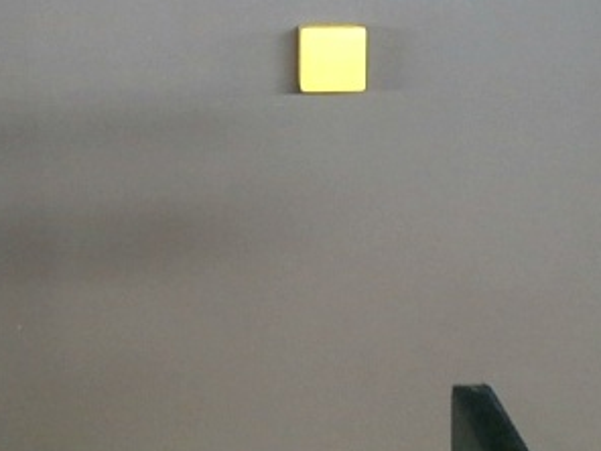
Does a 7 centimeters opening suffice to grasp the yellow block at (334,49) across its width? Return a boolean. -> true
